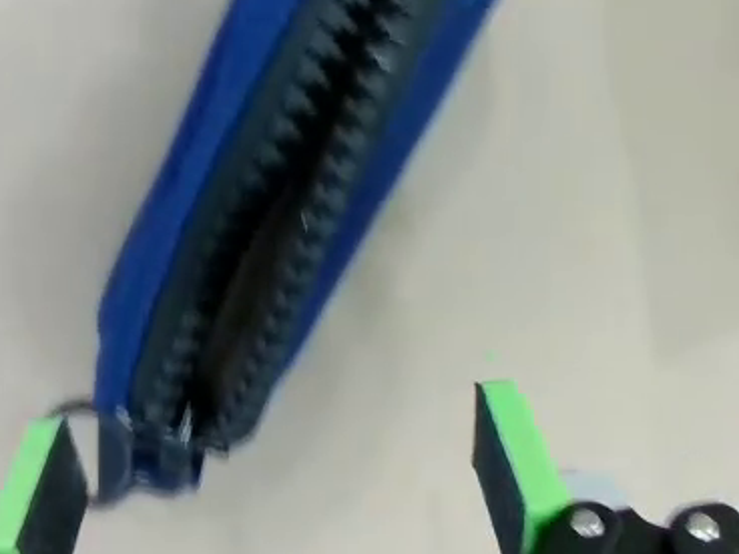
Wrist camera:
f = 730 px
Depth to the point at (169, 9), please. 26.1 cm
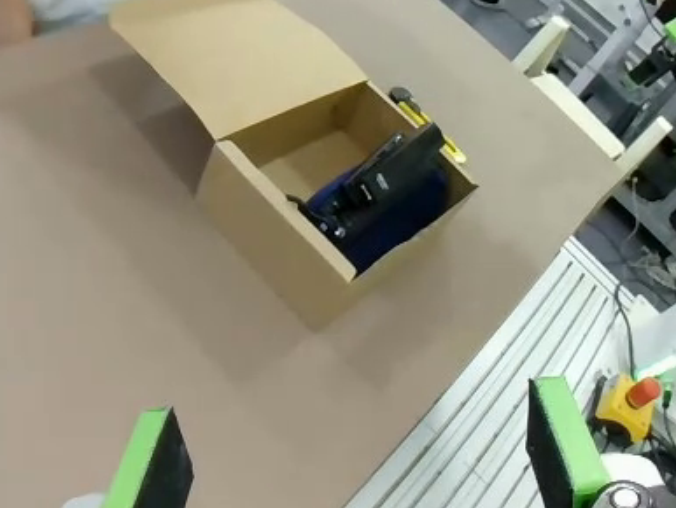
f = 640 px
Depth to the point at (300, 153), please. 73.2 cm
